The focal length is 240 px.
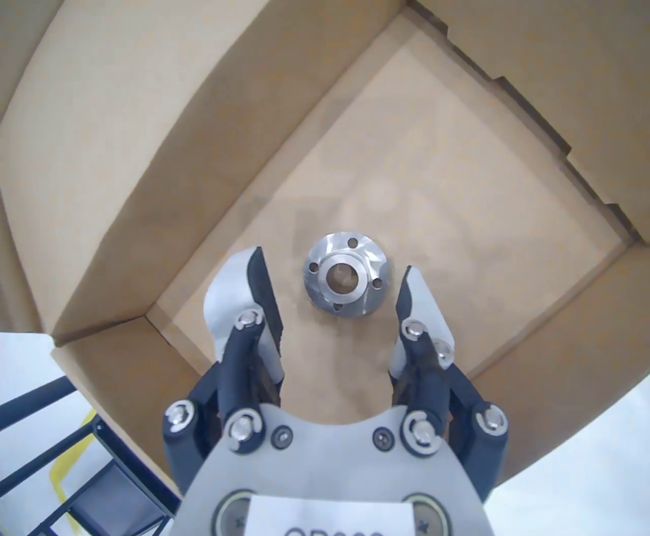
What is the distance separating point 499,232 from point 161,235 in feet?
0.632

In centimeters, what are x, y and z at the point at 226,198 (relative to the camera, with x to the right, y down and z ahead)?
(-5.6, -4.4, 15.0)

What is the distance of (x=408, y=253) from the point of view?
0.489ft

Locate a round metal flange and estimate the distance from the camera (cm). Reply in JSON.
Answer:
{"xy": [347, 279], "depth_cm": 15.2}

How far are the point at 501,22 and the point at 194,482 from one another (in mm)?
226

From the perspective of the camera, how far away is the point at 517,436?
0.110 meters

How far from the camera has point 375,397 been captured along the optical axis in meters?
0.167

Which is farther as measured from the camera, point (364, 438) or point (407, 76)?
point (407, 76)

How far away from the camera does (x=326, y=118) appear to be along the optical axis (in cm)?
14.4

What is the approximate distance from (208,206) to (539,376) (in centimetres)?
20.7

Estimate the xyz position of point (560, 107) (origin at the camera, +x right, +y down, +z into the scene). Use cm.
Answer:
(13.4, -8.8, 11.8)

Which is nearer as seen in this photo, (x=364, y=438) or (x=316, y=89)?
(x=364, y=438)

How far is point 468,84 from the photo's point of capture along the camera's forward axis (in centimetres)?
13.0

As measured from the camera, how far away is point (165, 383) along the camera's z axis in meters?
0.147

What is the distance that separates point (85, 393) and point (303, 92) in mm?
193

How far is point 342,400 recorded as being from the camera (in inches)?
6.72

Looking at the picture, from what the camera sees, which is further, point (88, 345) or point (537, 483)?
point (537, 483)

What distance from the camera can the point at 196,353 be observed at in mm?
178
